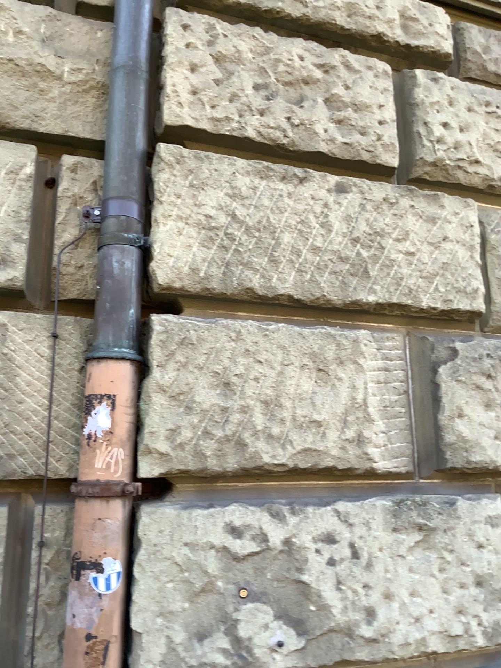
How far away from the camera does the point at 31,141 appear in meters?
1.70

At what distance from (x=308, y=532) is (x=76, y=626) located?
622 mm

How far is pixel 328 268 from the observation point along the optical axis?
1.73 meters

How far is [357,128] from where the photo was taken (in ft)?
6.21

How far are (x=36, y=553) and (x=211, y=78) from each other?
1.46m

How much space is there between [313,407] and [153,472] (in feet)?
1.59

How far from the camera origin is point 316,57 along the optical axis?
1887mm

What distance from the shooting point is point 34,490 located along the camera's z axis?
4.87 ft

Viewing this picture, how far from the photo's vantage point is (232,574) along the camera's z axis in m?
1.43

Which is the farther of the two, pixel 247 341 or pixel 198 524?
pixel 247 341

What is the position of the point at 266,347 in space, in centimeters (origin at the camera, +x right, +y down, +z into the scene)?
(5, 6, 158)

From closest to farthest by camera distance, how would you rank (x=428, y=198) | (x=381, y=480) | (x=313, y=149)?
(x=381, y=480) → (x=313, y=149) → (x=428, y=198)

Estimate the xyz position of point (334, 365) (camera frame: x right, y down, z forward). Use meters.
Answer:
(0.25, 0.11, 1.65)

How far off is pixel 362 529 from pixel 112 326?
0.91 meters

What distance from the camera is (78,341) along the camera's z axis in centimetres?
154

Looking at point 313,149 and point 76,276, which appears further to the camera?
point 313,149

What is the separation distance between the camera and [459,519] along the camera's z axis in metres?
1.67

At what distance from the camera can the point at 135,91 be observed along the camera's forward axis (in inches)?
64.1

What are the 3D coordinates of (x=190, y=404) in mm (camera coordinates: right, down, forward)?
(-158, 209, 1484)

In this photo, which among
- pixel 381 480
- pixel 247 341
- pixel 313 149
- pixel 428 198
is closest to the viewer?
pixel 247 341

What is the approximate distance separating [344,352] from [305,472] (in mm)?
373

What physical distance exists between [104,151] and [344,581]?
1.42 meters

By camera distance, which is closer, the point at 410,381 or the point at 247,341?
the point at 247,341
